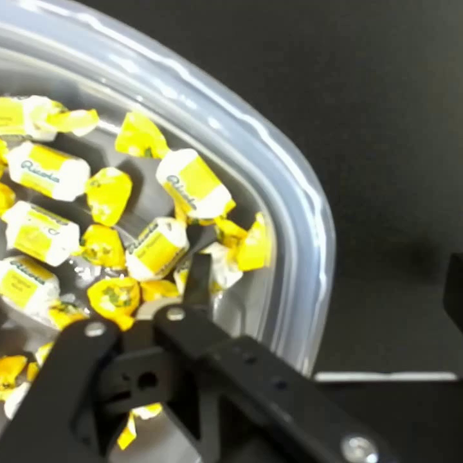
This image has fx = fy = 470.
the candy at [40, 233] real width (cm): 1.7
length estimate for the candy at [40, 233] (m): 0.029
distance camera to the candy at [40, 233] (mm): 165
